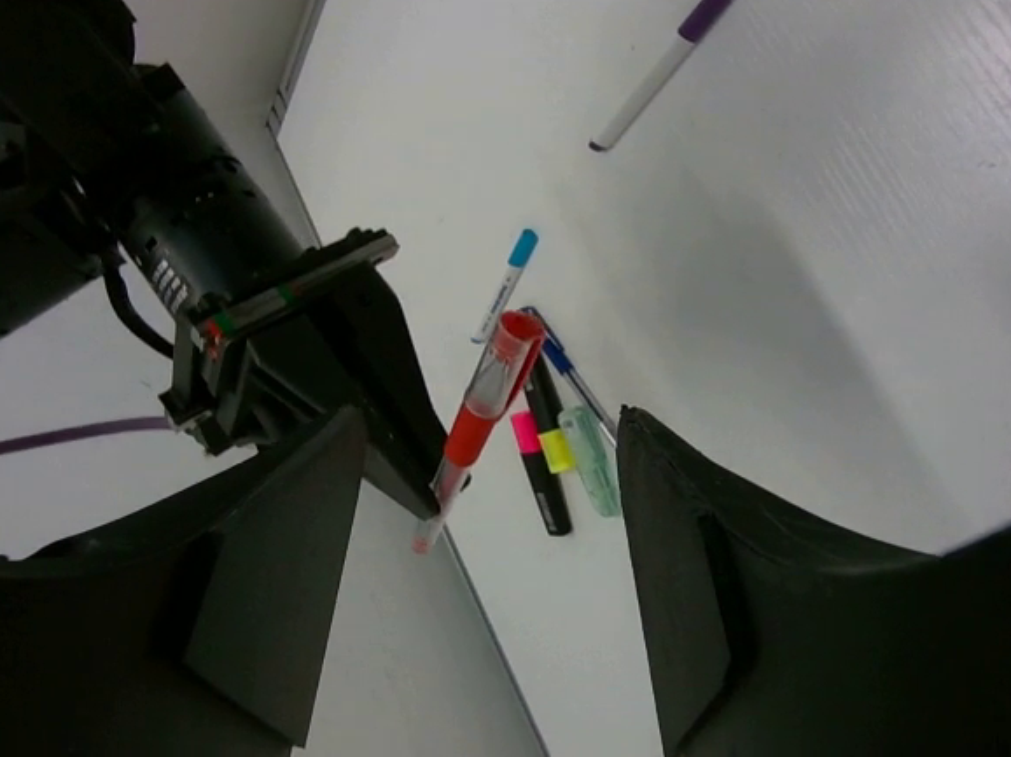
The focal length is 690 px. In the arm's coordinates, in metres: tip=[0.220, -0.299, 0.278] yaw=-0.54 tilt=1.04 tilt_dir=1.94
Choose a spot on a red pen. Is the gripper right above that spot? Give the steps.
Red pen: at (511, 354)
Spot straight below the gripper: (976, 265)
Gap right in the image ≈ -0.004 m
Gap up in the image ≈ 0.013 m (measured in the arm's xy plane; from this camera angle, the point appears below the landing spot)
Image right, in the arm's axes = (cos(yaw), sin(yaw)) = (cos(-0.54), sin(-0.54)) = (0.858, -0.514)
Image up, in the arm's axes = (-sin(yaw), cos(yaw)) = (0.514, 0.858)
Move = gap right · image right + gap up · image up = -0.004 · (0.858, -0.514) + 0.013 · (0.514, 0.858) = (0.003, 0.013) m
New position = tip + move = (0.220, -0.299) + (0.003, 0.013) = (0.223, -0.286) m
Length of the move = √(0.003² + 0.013²) = 0.013 m
Lined up (within 0.02 m)? 0.013 < 0.02, so yes
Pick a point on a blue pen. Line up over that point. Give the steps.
Blue pen: at (562, 354)
Spot straight below the gripper: (976, 265)
Gap right in the image ≈ -0.258 m
Gap up in the image ≈ -0.108 m
Image right, in the arm's axes = (cos(yaw), sin(yaw)) = (cos(-0.54), sin(-0.54)) = (0.858, -0.514)
Image up, in the arm's axes = (-sin(yaw), cos(yaw)) = (0.514, 0.858)
Move = gap right · image right + gap up · image up = -0.258 · (0.858, -0.514) + (-0.108) · (0.514, 0.858) = (-0.277, 0.040) m
New position = tip + move = (0.220, -0.299) + (-0.277, 0.040) = (-0.057, -0.259) m
Length of the move = √((-0.277)² + 0.040²) = 0.280 m
Lined up before the move (within 0.02 m)? 0.280 ≥ 0.02, so no
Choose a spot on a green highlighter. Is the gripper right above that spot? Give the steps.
Green highlighter: at (576, 420)
Spot straight below the gripper: (976, 265)
Gap right in the image ≈ -0.231 m
Gap up in the image ≈ -0.151 m
Image right, in the arm's axes = (cos(yaw), sin(yaw)) = (cos(-0.54), sin(-0.54)) = (0.858, -0.514)
Image up, in the arm's axes = (-sin(yaw), cos(yaw)) = (0.514, 0.858)
Move = gap right · image right + gap up · image up = -0.231 · (0.858, -0.514) + (-0.151) · (0.514, 0.858) = (-0.276, -0.011) m
New position = tip + move = (0.220, -0.299) + (-0.276, -0.011) = (-0.056, -0.310) m
Length of the move = √((-0.276)² + (-0.011)²) = 0.276 m
Lined up (within 0.02 m)? 0.276 ≥ 0.02, so no
